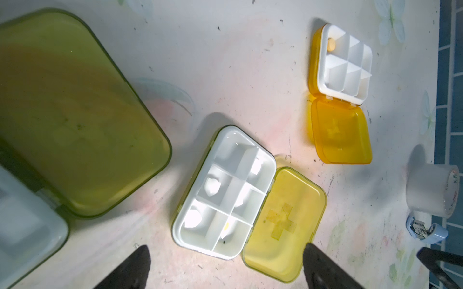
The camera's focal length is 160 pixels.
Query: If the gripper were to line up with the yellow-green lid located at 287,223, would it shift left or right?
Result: Going by the photo, right.
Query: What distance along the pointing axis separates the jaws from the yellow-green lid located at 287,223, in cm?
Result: I'd say 6.7 centimetres.
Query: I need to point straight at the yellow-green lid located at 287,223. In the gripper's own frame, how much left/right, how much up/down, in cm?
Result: Go 6.8 centimetres right and 5.8 centimetres down.
